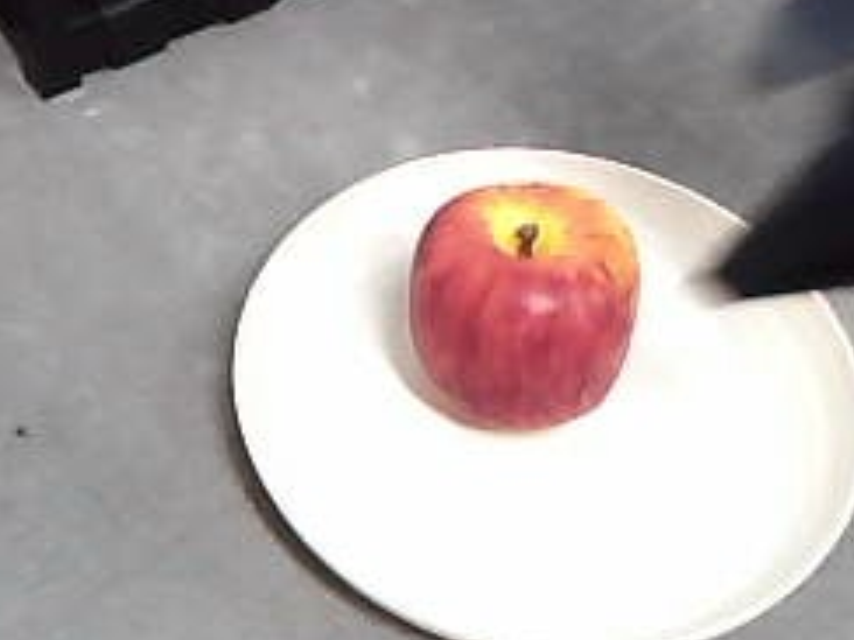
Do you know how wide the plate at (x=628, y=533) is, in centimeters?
Around 19.9cm.

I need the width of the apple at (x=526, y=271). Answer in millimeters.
Around 68mm.

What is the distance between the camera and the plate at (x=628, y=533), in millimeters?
Around 489mm.

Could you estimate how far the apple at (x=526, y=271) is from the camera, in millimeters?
Around 470mm.

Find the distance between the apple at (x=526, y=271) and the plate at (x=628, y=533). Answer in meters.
Around 0.086m.

